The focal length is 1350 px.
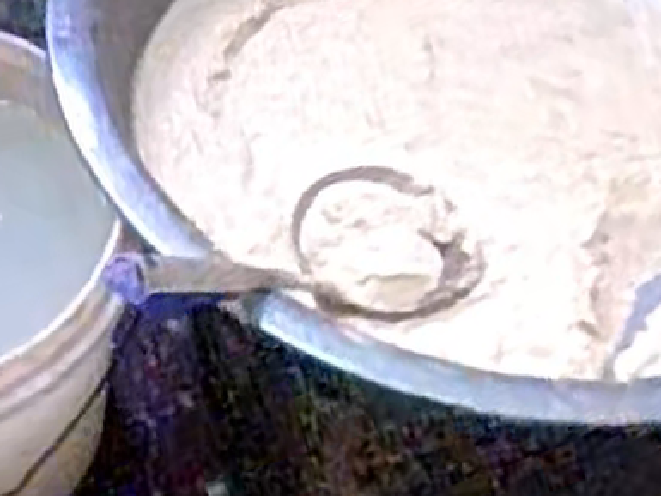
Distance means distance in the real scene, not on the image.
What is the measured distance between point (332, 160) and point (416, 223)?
0.240 feet

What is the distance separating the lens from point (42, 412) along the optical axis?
0.69 metres

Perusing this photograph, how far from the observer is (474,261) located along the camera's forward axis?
2.753 feet

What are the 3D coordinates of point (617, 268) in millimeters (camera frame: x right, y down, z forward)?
(178, 11, 887)

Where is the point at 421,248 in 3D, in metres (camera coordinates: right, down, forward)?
(0.053, -0.001, 0.826)

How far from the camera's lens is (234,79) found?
89.0 cm

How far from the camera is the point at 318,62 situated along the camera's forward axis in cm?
91.7

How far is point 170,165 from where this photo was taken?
2.723 ft

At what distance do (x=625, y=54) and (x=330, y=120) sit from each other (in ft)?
0.75

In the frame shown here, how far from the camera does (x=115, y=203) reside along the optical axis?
2.355 feet

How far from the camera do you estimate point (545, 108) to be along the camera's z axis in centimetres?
91.7

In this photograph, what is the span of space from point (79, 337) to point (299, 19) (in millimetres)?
347

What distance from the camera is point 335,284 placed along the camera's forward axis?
2.658ft

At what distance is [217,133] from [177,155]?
0.04m

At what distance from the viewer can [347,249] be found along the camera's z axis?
0.81 meters

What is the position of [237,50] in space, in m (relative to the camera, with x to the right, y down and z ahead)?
(-0.063, -0.134, 0.905)
